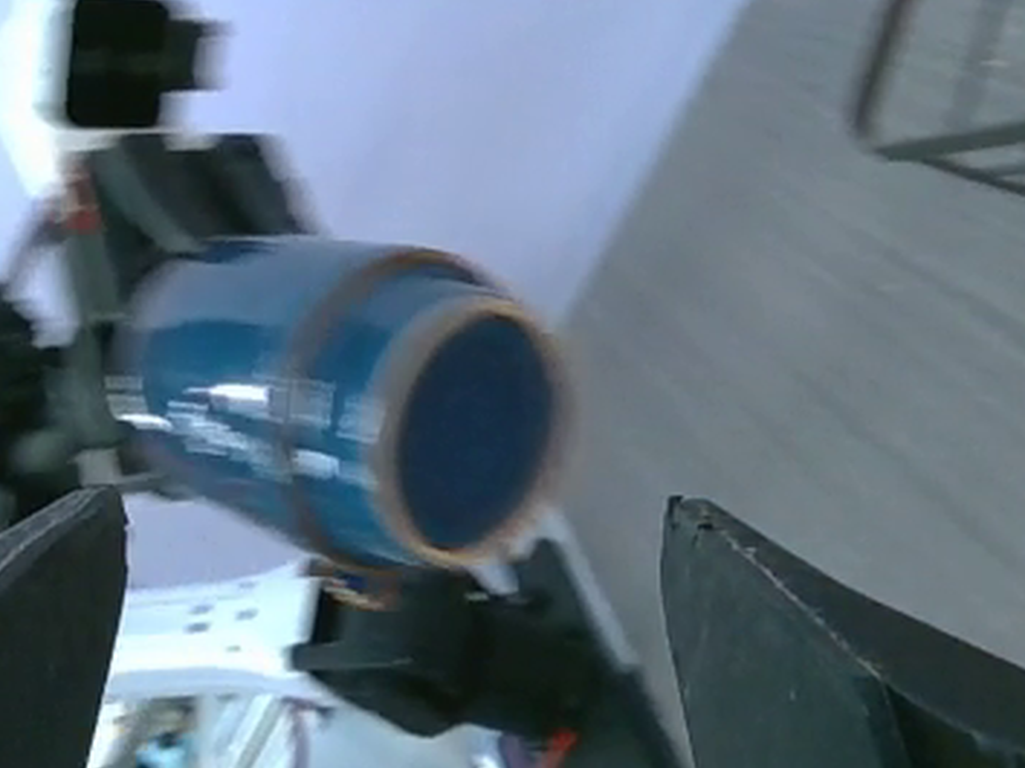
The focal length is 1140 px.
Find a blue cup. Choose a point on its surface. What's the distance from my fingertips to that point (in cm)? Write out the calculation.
Where the fingertips would meet: at (385, 515), depth ≈ 14.9 cm
Blue cup: at (340, 392), depth ≈ 19.4 cm
Forward = object depth - fingertip depth = 19.4 - 14.9 = 4.5 cm
Right of the fingertips ≈ -0.9 cm
Down from the fingertips ≈ -1.5 cm
Straight-line distance = sqrt(forward^2 + right^2 + down^2) = sqrt(4.5^2 + (-0.9)^2 + (-1.5)^2) = 4.8 cm
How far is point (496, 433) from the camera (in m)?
0.21
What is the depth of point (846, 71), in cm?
57.0
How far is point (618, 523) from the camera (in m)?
0.62
